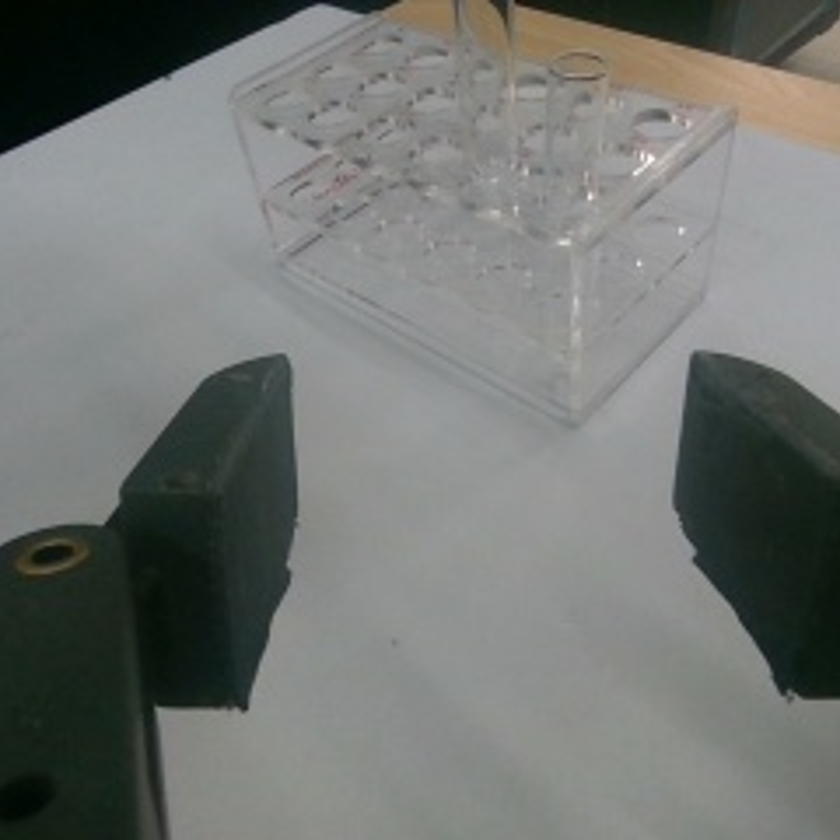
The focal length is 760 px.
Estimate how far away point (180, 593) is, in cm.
7.6
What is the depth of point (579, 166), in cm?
21.8
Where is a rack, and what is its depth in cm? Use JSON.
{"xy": [481, 278], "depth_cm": 24.0}
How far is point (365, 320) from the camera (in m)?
0.295
